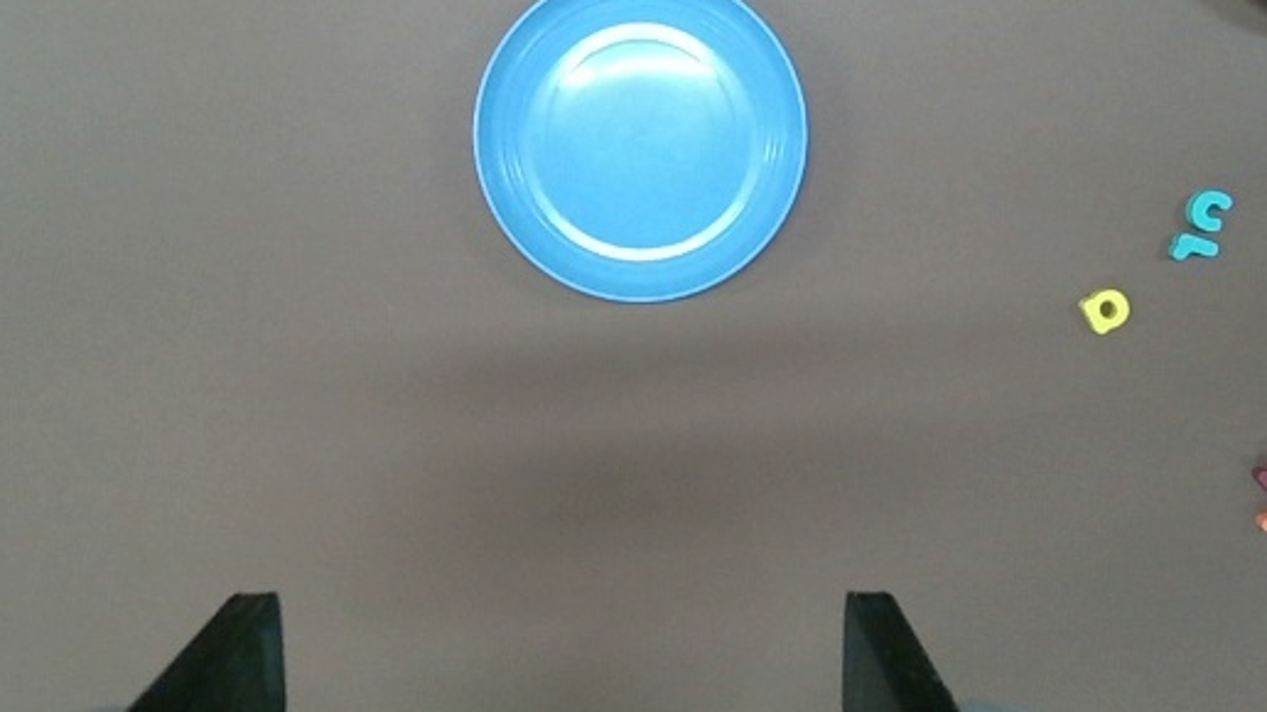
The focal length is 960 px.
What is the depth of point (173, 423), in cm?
62.3
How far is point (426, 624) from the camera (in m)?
0.636
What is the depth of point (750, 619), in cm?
62.6
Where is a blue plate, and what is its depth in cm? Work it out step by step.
Location: (644, 133)
Endpoints: (475, 135), (806, 135)
Apparent size = 806 - 475 = 331 px
Real size ≈ 19.7 cm
Distance = focal length * real size / apparent size = 960 * 19.7 / 331 = 57.1 cm
